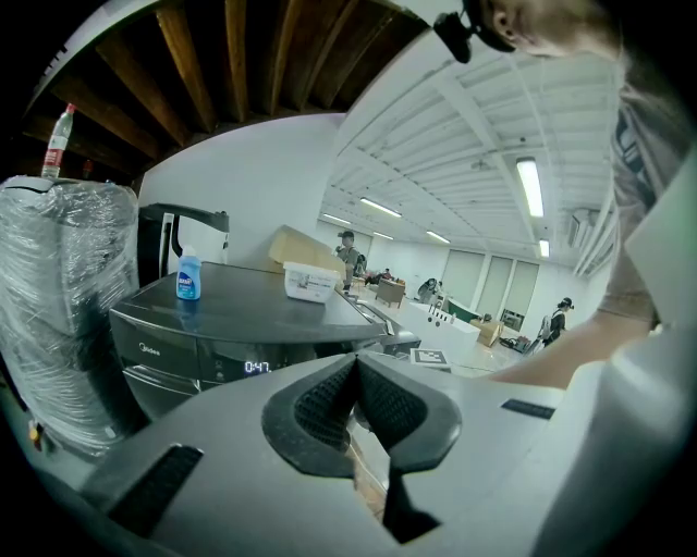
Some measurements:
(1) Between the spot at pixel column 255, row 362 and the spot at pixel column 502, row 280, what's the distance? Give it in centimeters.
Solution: 599.4 cm
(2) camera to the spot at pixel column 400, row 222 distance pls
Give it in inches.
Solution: 193.8 in
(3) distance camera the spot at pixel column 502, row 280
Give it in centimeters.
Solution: 391.7 cm
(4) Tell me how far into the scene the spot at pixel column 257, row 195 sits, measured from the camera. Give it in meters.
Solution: 1.287 m
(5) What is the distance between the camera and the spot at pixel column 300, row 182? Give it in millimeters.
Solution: 1482 mm
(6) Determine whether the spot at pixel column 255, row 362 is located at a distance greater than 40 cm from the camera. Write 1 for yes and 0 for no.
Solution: 0
